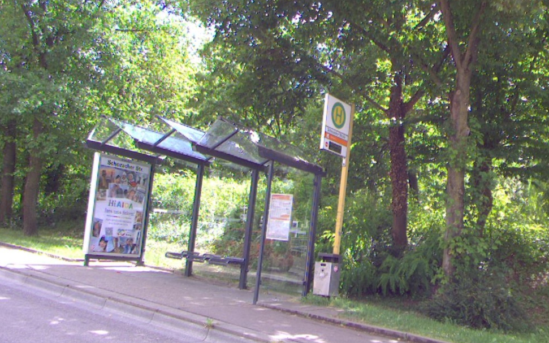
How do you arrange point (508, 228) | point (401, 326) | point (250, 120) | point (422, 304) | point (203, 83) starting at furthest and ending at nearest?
point (250, 120) > point (203, 83) > point (508, 228) > point (422, 304) > point (401, 326)

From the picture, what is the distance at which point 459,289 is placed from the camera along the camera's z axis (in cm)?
909

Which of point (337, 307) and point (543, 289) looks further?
point (543, 289)

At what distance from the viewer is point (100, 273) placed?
1064cm

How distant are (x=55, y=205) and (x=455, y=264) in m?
18.2

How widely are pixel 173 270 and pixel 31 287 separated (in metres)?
3.54

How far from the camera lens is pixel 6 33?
15.6 meters

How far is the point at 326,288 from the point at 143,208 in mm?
5133

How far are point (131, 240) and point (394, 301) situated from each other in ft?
19.1

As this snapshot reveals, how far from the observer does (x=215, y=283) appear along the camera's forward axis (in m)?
11.4

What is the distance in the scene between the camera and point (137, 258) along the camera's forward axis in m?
12.7

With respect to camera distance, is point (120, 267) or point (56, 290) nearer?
point (56, 290)

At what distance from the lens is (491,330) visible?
346 inches

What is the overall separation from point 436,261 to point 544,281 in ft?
8.02

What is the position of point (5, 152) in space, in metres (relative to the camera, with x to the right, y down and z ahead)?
(-9.07, -0.54, 21.04)

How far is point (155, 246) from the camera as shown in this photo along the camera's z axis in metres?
17.6

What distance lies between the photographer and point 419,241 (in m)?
14.3

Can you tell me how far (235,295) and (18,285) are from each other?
3.34 meters

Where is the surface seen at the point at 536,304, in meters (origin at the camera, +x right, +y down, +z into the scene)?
(5.36, 2.60, 10.61)

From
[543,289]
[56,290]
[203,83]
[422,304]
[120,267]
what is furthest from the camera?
[203,83]

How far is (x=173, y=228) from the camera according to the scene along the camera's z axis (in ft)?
61.5

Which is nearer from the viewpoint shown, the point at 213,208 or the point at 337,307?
the point at 337,307

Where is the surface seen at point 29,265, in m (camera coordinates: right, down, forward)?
(-4.38, 1.67, 10.83)
